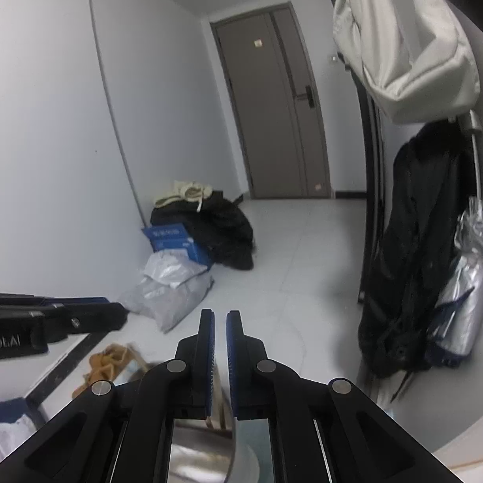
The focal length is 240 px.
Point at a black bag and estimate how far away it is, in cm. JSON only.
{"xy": [218, 227], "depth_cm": 128.7}
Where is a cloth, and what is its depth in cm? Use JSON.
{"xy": [190, 191], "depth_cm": 127.8}
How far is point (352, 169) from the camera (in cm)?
190.9
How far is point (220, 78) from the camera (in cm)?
193.1
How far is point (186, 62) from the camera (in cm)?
154.5
